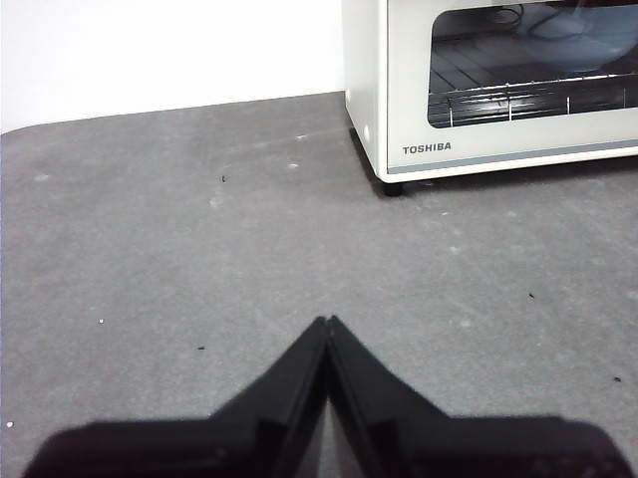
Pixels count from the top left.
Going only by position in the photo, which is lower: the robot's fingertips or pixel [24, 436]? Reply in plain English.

In the photo, pixel [24, 436] appears lower than the robot's fingertips.

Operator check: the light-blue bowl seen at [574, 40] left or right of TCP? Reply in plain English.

Compared with the jaws, the light-blue bowl seen at [574, 40] is off to the right.

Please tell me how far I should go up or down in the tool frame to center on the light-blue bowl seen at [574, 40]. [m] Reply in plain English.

To line the gripper up with the light-blue bowl seen at [574, 40] in its own frame, it must move 0.093 m up.

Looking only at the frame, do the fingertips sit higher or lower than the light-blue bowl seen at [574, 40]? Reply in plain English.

The fingertips are lower in the frame.

